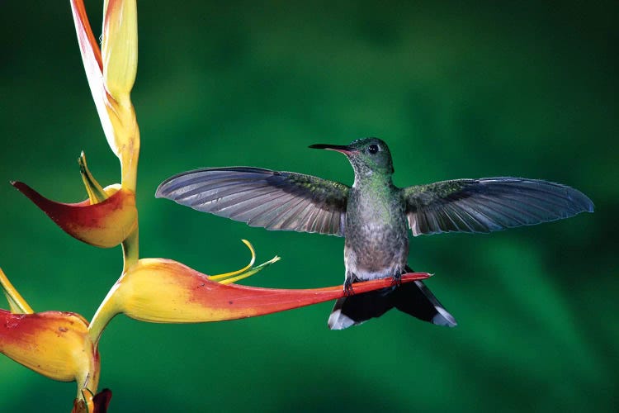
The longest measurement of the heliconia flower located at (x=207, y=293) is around 3.8 in.
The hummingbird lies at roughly 15.9 in from the camera.
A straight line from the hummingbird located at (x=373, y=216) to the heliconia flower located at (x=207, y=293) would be 4.1 in long.
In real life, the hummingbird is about 6.4 in long.
